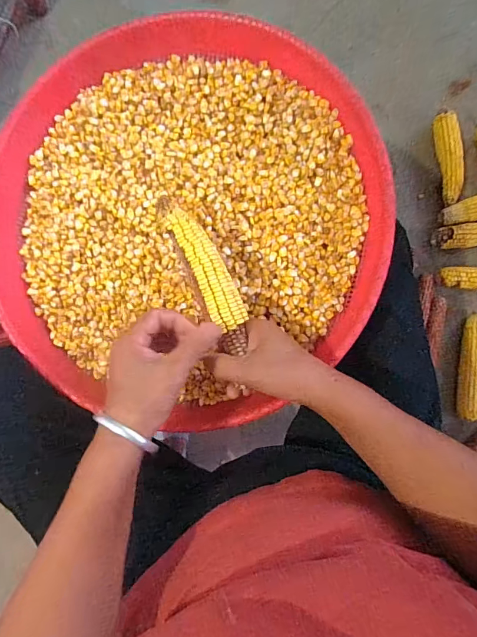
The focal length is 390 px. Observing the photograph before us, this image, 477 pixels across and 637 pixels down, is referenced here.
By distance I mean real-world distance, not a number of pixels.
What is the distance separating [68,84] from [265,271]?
1.097ft

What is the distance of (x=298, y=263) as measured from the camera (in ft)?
1.486

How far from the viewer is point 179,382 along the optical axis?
0.340 m

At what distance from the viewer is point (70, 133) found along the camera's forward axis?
490 mm

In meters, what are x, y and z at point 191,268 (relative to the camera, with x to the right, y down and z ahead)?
(-0.045, -0.049, 0.382)

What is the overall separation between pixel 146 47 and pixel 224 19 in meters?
0.100

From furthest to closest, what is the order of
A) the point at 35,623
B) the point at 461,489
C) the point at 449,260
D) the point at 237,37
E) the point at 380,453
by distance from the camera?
the point at 449,260 > the point at 237,37 > the point at 380,453 > the point at 461,489 > the point at 35,623

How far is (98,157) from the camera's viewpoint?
496mm

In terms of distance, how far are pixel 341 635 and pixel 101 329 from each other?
380 mm

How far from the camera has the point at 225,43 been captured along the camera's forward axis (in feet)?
1.532

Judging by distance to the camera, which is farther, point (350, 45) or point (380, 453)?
point (350, 45)

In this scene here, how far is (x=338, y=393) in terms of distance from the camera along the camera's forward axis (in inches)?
13.73

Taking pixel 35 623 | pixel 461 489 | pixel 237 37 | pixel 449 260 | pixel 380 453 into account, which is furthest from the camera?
pixel 449 260

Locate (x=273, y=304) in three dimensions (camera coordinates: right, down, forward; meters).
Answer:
(0.041, -0.017, 0.459)

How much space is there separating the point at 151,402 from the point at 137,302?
0.168 metres

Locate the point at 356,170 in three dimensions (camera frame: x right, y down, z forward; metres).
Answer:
(0.137, -0.172, 0.449)

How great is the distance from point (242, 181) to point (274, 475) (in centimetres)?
35.1

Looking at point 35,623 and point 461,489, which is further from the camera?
point 461,489

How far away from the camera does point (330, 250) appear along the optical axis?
17.88 inches

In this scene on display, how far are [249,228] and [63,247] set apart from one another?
0.233m

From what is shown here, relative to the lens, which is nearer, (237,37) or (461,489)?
(461,489)

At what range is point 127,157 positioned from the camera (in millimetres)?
485

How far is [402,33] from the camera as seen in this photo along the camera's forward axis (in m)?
0.832
